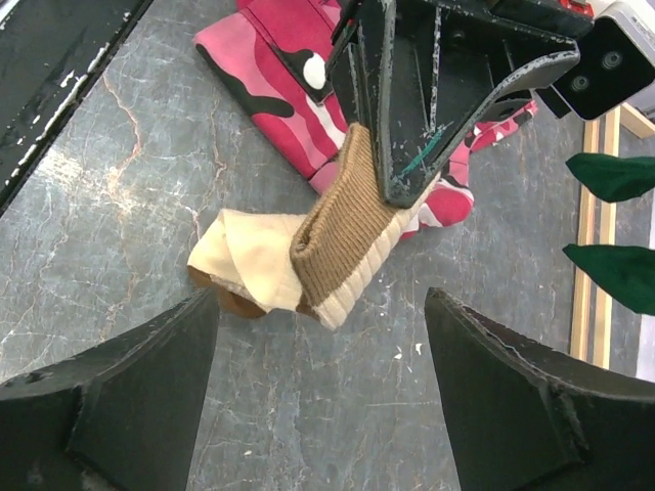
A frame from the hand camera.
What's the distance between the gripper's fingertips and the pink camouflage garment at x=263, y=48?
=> 29.0 cm away.
